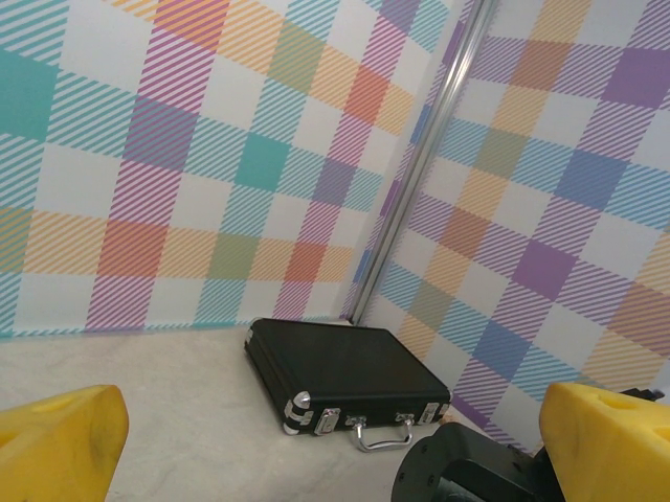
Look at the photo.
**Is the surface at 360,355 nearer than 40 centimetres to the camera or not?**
No.

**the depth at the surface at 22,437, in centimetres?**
6.9 centimetres.

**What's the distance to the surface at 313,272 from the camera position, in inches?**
35.2 inches.

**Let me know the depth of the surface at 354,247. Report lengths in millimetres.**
950 millimetres.

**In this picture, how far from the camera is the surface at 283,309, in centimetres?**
87.6 centimetres.

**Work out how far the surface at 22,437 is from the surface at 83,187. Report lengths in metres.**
0.555 metres.

